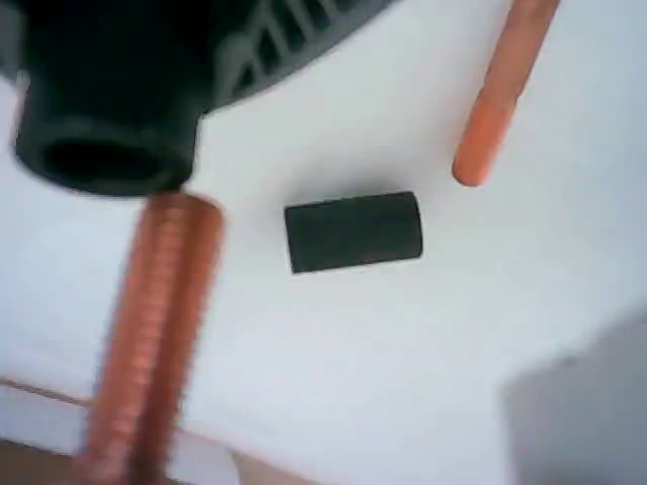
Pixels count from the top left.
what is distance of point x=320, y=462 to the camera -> Approximately 18.4 cm.
